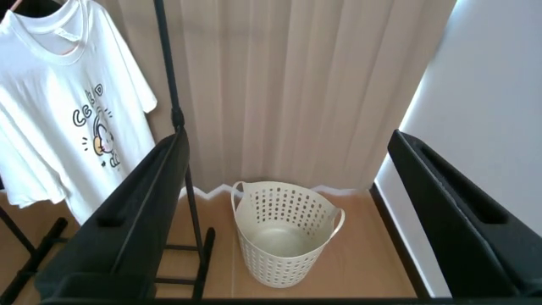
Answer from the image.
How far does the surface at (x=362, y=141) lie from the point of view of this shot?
about 148 cm
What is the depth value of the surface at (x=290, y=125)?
about 135 cm
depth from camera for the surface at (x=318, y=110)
about 131 cm
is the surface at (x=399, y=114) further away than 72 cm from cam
yes
